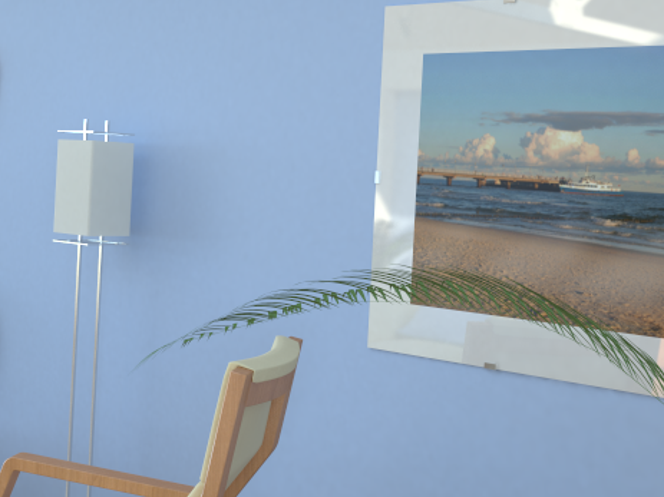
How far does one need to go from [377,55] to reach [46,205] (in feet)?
4.98

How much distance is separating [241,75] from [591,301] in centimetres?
131

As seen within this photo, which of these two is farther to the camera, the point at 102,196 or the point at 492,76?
the point at 102,196

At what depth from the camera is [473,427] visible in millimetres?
3345

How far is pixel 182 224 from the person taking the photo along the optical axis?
401 cm

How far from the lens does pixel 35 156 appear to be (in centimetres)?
449

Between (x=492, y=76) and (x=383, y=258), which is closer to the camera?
(x=492, y=76)

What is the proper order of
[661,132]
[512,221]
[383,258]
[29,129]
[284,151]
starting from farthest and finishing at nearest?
[29,129] → [284,151] → [383,258] → [512,221] → [661,132]

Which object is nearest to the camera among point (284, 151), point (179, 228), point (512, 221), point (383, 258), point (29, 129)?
point (512, 221)

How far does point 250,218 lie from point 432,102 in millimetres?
728

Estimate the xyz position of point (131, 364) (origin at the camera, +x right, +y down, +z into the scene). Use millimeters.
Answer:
(-661, 383, 4169)

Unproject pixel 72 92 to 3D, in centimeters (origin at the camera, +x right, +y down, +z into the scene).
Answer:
(-90, -54, 435)

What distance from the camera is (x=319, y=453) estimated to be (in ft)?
12.0

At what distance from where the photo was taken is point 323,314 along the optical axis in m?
3.65

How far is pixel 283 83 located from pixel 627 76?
3.53 feet

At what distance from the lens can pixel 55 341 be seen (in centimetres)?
442

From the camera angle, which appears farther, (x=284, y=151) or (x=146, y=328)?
(x=146, y=328)

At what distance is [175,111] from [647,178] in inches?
62.9

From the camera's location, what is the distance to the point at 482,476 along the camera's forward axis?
10.9 feet

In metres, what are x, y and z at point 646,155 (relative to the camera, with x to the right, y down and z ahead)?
(0.72, -0.22, 3.03)

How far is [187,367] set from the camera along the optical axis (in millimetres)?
4004

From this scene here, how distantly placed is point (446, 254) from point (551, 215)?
1.04 ft

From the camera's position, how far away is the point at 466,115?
3335 millimetres
